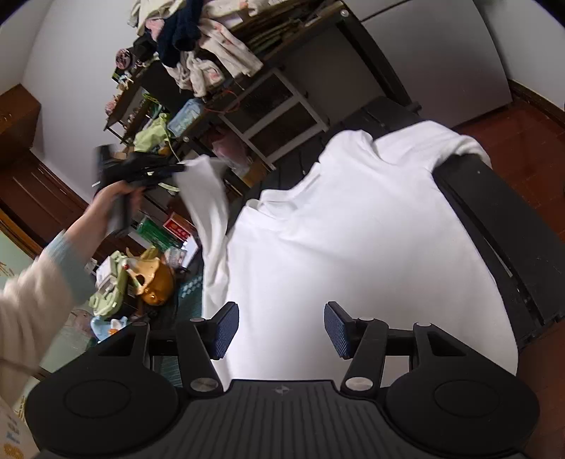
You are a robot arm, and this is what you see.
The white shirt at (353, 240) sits 29 centimeters from the camera.
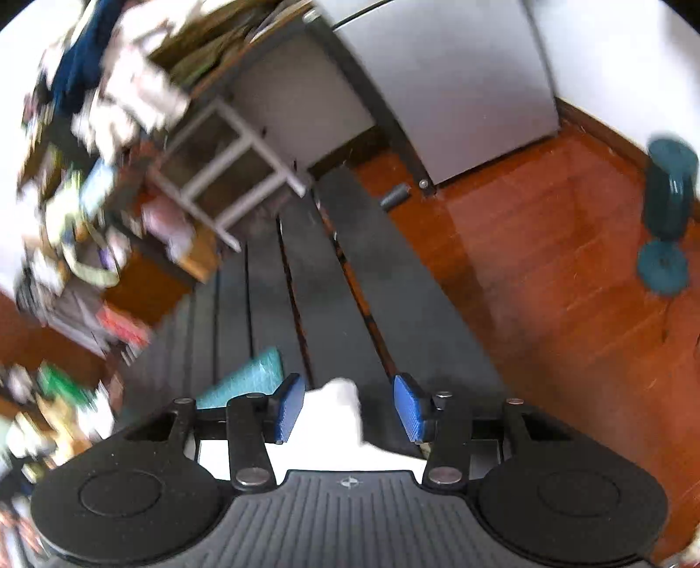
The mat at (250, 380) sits 28 centimeters from the camera.
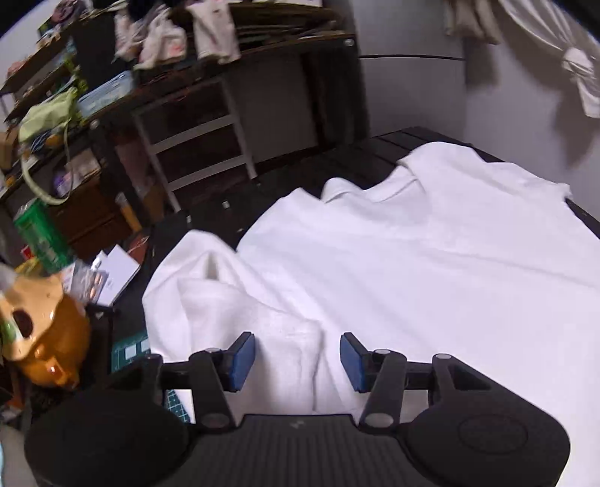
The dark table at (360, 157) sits 40 centimeters from the camera.
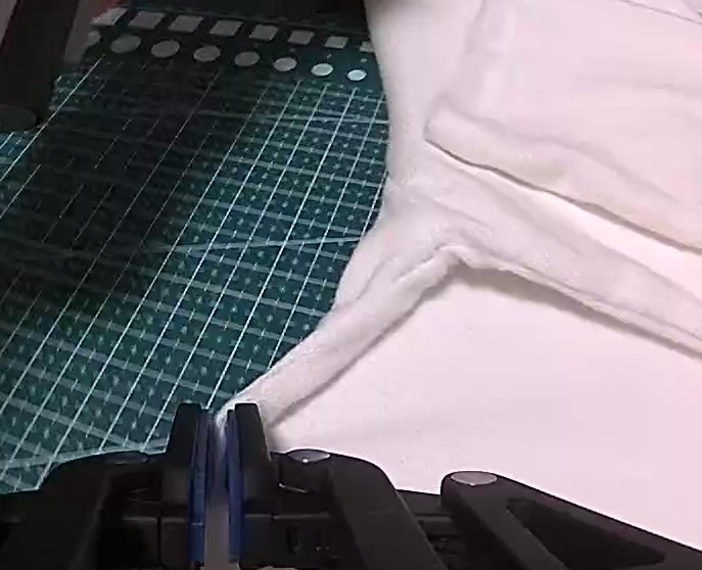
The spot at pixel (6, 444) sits 17 centimeters from the camera.
